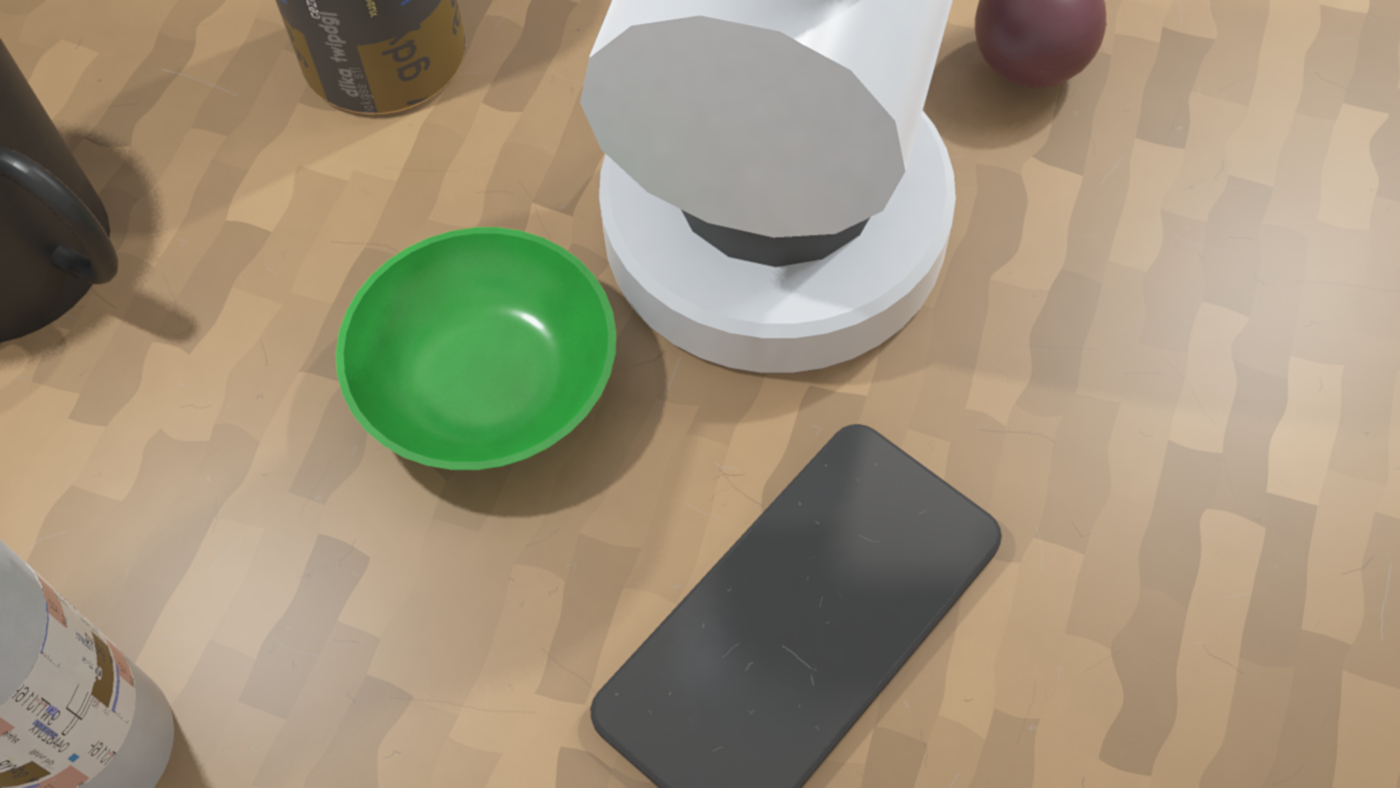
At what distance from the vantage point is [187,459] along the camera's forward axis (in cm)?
59.3

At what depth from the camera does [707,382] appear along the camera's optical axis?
0.605 metres

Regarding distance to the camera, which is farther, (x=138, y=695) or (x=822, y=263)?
(x=822, y=263)

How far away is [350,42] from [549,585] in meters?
0.239

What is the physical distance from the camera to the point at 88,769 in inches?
19.23

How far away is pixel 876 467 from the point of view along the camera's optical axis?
57.7 centimetres

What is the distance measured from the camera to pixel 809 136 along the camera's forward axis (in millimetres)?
483

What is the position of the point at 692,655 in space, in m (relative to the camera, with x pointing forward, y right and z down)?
(0.543, -0.003, 0.093)

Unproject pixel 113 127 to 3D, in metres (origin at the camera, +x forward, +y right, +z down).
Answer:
(0.670, -0.257, -0.117)

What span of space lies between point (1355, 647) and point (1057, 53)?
0.262 m

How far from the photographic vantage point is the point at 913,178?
607 mm

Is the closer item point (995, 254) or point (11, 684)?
point (11, 684)

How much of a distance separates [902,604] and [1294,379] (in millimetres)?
188

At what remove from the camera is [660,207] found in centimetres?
60.3

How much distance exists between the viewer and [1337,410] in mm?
595

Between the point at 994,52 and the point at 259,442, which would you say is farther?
the point at 994,52

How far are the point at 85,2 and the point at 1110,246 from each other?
1.558 feet
